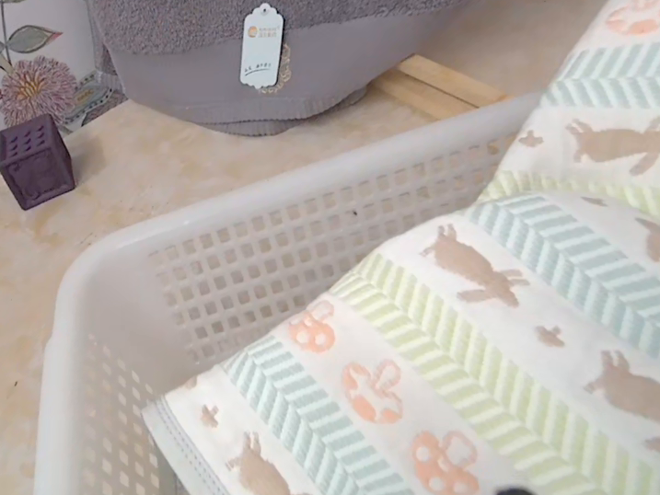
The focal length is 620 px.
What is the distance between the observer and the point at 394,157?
35.3 centimetres

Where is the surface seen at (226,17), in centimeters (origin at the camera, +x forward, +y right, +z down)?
(53.5, -9.4, -19.5)

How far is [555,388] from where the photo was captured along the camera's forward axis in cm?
26.5

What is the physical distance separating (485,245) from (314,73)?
0.895 ft

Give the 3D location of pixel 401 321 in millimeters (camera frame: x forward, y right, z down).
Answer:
(294, 29, 29)

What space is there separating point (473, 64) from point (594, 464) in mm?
396

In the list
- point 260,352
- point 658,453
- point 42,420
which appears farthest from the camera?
point 260,352

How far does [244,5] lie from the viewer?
0.528m

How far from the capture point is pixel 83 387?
28.9 cm

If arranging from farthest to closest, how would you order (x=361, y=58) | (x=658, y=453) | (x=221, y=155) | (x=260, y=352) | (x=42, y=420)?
(x=221, y=155), (x=361, y=58), (x=260, y=352), (x=42, y=420), (x=658, y=453)

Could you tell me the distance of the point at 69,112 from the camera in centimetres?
67.2

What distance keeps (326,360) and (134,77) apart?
403 millimetres

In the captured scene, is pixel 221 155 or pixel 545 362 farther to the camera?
pixel 221 155

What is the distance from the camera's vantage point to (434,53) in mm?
593

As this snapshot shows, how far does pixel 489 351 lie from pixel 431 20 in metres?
0.291

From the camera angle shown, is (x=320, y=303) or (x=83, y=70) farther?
(x=83, y=70)

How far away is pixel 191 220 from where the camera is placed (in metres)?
0.342

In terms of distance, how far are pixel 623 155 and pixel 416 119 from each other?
0.227 metres

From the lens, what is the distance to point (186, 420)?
0.971 feet

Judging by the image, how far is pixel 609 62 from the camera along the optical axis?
0.330m

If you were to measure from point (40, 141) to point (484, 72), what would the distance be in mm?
398

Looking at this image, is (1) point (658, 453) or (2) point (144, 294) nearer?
(1) point (658, 453)

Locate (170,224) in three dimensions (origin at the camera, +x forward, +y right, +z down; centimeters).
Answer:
(34.2, -9.2, -1.3)
